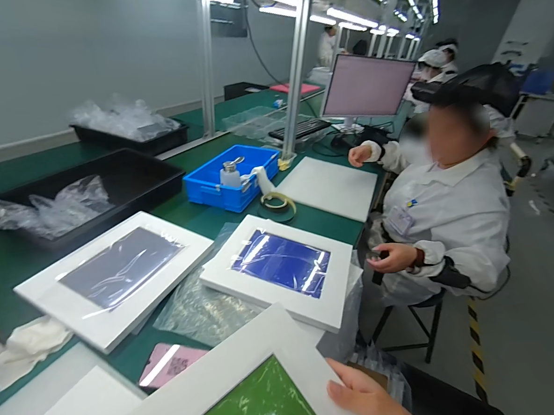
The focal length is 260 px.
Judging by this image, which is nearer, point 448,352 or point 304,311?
point 304,311

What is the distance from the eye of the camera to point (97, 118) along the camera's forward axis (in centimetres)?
105.0

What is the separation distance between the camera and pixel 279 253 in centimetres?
62.7

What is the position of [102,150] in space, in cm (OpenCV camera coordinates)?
(-79.4, -25.8, 119.4)

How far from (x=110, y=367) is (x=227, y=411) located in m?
0.26

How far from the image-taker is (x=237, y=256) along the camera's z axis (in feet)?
2.00

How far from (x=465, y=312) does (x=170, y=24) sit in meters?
2.00

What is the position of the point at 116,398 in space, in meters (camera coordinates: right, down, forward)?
(-0.233, 0.277, 0.381)

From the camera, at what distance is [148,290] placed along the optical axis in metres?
0.54

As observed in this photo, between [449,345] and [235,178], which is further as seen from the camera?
[449,345]

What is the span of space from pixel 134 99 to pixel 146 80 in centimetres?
10.7

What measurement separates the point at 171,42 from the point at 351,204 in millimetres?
1136

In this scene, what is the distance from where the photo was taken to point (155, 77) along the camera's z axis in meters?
1.28

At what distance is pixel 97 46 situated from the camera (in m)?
1.09

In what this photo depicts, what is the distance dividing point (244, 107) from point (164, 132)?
1.08 meters

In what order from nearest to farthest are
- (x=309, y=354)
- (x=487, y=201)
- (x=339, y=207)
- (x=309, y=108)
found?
(x=309, y=354)
(x=487, y=201)
(x=339, y=207)
(x=309, y=108)

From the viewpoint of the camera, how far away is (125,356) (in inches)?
17.46

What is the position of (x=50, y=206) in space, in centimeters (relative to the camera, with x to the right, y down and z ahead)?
(-54.8, -0.3, 63.6)

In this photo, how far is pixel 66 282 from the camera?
0.53 meters

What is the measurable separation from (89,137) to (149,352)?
1092 millimetres

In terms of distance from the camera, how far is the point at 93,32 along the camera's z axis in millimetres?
1063

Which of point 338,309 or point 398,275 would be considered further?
point 398,275

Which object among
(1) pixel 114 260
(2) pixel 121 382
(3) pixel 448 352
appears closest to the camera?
(2) pixel 121 382
